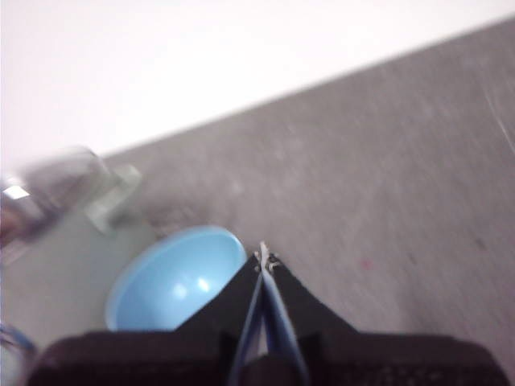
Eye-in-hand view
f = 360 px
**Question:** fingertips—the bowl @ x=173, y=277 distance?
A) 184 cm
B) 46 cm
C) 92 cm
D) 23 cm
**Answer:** D

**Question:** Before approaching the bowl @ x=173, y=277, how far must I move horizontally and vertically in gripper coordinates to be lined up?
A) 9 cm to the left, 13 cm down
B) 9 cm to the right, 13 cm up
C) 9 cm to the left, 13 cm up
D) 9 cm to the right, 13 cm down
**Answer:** A

